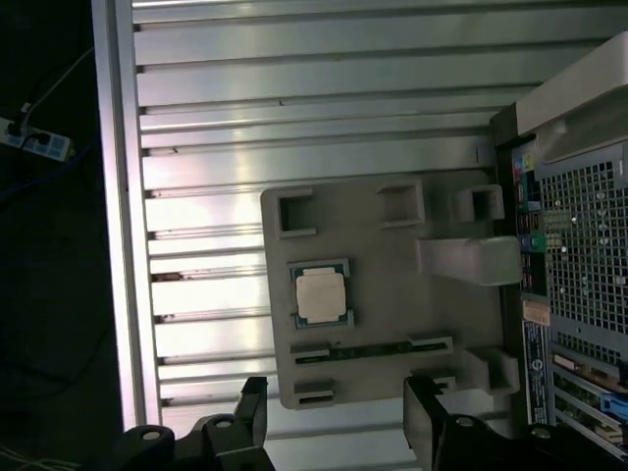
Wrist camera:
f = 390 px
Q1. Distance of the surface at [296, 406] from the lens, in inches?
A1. 13.4 inches.

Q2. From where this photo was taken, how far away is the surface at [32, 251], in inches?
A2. 44.7 inches.

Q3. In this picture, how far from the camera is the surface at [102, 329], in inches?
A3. 45.0 inches.

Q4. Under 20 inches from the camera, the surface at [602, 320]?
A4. Yes.

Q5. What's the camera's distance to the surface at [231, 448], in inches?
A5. 3.8 inches.

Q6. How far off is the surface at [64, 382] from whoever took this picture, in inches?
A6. 45.2 inches.

